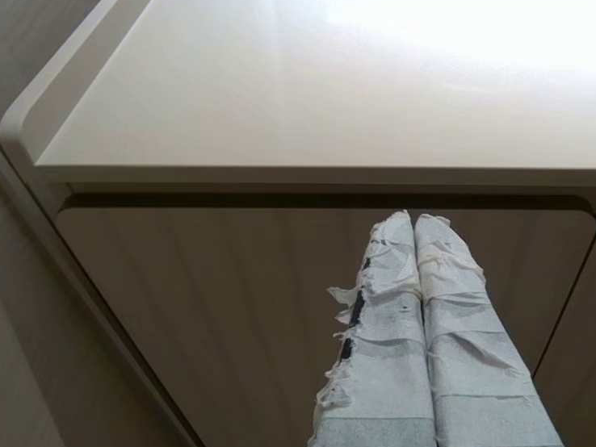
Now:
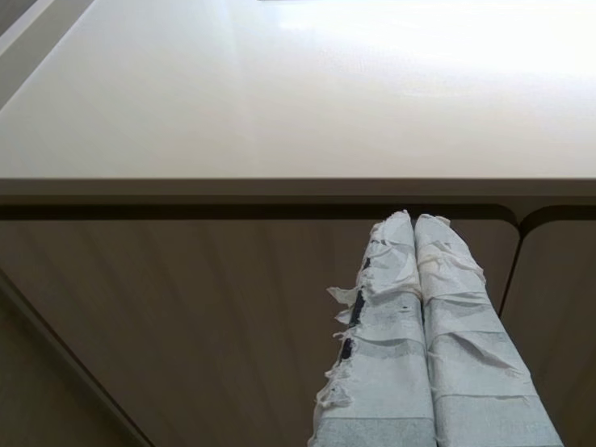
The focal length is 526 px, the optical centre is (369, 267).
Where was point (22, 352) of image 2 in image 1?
[83, 340]
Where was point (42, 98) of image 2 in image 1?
[119, 87]
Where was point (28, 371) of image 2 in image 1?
[88, 360]
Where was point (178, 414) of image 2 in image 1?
[227, 404]
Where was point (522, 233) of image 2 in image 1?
out of view
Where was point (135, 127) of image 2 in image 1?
[215, 116]
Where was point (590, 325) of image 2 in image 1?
out of view
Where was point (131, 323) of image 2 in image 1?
[196, 312]
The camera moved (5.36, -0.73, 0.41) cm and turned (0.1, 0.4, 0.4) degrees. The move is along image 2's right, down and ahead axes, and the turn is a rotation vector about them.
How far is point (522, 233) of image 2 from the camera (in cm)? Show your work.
In image 1: out of view, so can't triangulate
Depth ≈ 37.3 cm
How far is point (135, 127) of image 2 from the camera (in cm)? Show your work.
In image 1: (215, 116)
Lens distortion: small
Without the rotation = (215, 116) rotated by (-0.1, -0.4, -0.4) degrees = (210, 118)
Disparity in x = 210 − 135 = 75 px
Pixels from centre = 210 − 369 = -159 px
Depth = (focal length × move right − pixels from centre × move ahead) / disparity = (526 × 5.36 − (-159) × 0.41) / 75 = (2819.36 − (-65.19)) / 75 = 2884.55 / 75 = 38.5 cm
